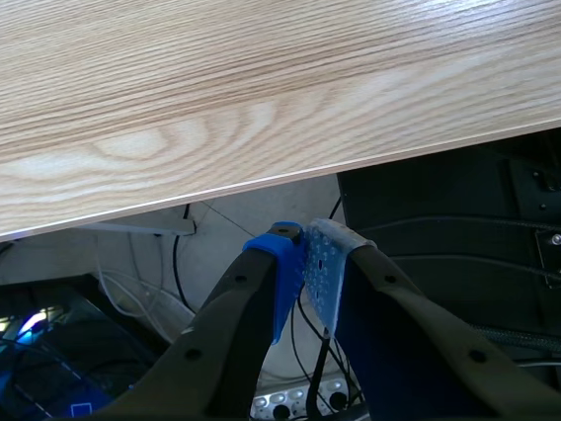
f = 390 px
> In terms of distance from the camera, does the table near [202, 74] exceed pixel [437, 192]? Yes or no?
No.
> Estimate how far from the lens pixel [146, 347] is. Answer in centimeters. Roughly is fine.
83 cm.
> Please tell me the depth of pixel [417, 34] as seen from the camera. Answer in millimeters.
168 mm.
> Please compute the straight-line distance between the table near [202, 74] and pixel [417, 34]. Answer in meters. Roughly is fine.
0.10 m.
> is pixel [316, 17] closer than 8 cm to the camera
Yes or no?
No.
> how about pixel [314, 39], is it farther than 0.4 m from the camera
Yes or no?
No.
